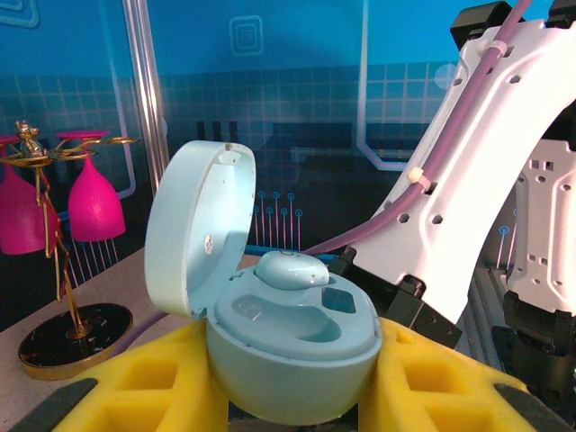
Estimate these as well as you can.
Taking its longest dimension, the whitish earbud measures about 0.019 metres.
The distance from the camera to the lid seen at (178, 254) is 0.062 metres.
The Euclidean distance from the whitish earbud seen at (286, 270) to the lid seen at (178, 254) measures 0.034 metres.
